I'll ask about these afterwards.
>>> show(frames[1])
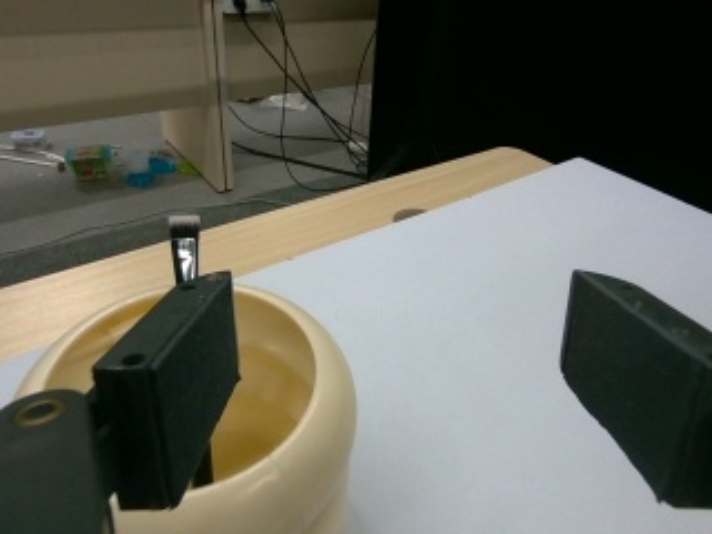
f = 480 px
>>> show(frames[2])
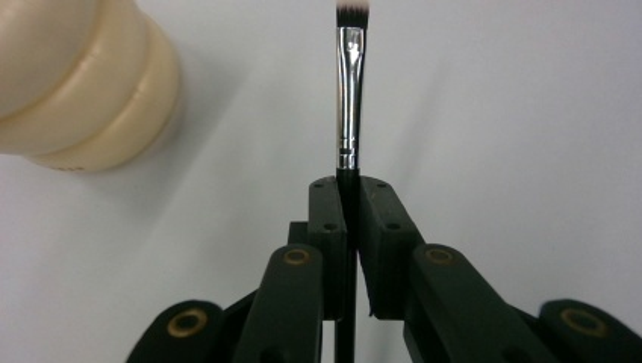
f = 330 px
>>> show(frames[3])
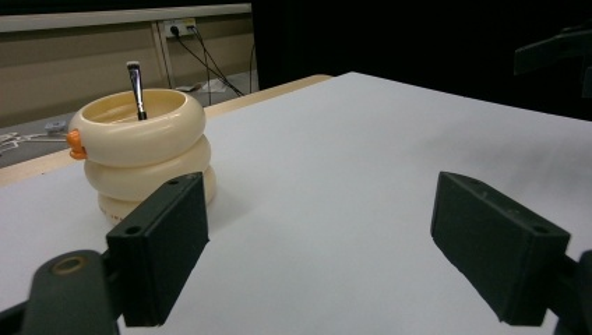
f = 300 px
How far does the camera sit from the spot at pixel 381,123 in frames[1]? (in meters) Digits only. 1.38
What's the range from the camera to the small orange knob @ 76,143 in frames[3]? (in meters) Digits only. 0.21
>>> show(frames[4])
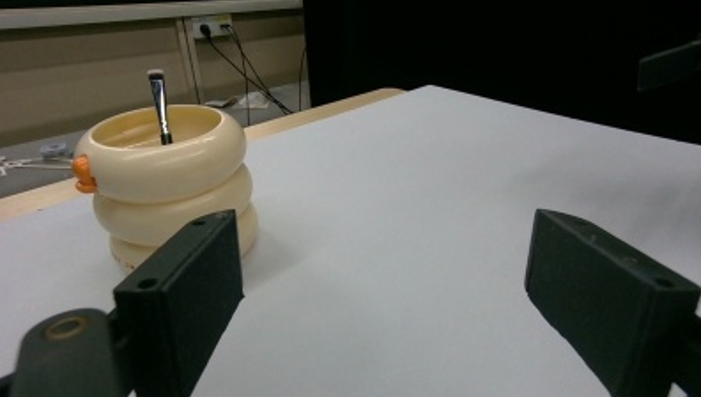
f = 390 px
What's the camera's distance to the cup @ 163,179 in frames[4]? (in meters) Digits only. 0.22
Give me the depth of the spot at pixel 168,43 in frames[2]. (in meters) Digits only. 0.19
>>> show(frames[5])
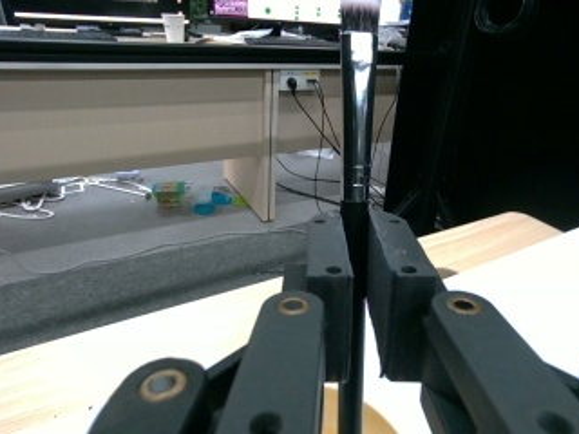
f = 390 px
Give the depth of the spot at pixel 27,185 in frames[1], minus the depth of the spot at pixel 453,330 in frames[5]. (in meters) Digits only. 1.62
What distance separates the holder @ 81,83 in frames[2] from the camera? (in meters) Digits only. 0.13
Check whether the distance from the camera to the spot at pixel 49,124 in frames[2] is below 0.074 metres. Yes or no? No.
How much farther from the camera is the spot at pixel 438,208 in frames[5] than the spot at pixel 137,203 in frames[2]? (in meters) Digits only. 1.19
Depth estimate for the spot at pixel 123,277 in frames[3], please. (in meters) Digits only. 0.07
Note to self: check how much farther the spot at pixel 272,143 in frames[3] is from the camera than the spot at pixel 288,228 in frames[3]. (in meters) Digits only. 0.14
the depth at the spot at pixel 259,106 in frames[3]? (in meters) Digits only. 0.51
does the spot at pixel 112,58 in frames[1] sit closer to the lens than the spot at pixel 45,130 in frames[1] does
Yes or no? Yes.
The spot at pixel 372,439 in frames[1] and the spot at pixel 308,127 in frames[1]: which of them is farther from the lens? spot at pixel 308,127 in frames[1]
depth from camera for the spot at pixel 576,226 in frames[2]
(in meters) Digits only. 0.17
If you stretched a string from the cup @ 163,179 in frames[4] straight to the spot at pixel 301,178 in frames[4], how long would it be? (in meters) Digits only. 0.19
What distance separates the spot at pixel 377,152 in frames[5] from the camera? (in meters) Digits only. 1.77
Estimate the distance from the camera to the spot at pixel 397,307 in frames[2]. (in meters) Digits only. 0.07
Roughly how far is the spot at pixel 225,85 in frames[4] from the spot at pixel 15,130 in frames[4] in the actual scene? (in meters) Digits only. 0.74
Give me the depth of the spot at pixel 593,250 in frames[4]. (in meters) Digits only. 0.07
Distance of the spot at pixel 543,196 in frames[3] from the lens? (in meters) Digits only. 0.31
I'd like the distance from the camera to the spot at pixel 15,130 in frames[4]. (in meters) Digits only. 1.29
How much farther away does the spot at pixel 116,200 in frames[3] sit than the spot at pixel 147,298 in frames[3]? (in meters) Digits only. 0.17
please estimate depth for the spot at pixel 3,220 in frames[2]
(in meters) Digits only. 0.20
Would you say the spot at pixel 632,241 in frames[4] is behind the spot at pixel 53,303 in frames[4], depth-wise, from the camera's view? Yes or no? Yes.
